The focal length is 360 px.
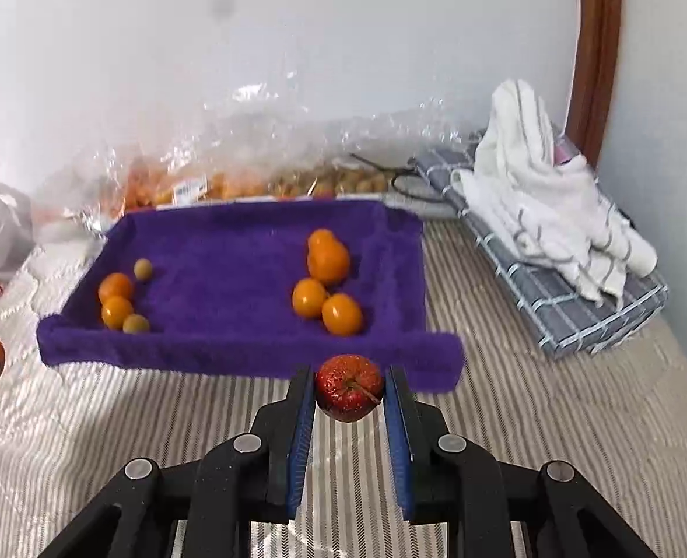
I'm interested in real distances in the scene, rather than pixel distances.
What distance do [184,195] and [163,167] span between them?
0.055 m

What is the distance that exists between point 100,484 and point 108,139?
543 mm

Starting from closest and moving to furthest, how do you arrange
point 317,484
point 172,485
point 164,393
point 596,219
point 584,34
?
point 172,485 → point 317,484 → point 164,393 → point 596,219 → point 584,34

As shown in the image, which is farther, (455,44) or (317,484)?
(455,44)

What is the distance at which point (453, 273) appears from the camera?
0.364m

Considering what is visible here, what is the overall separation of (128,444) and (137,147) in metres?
0.466

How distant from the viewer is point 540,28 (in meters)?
0.407

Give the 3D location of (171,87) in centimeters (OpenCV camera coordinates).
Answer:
(-26.7, -29.7, 45.2)

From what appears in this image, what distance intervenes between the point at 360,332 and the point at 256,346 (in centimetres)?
8.7

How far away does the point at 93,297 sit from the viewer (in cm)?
32.0

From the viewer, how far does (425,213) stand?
423mm

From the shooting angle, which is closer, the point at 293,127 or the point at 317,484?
the point at 317,484

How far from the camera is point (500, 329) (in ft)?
0.996

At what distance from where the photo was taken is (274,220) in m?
0.412

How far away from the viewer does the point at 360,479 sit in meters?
0.212

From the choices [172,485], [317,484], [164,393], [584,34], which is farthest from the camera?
[584,34]

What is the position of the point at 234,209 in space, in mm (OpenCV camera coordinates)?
(-131, -83, 410)

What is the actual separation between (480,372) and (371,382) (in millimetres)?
197

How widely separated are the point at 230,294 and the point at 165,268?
10.0 cm

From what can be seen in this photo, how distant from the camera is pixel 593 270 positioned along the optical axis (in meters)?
0.285

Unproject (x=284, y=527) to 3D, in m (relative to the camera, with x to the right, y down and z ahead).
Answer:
(-0.038, 0.158, 0.187)

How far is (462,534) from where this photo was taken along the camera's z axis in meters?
0.047

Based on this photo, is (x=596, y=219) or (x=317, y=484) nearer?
(x=317, y=484)
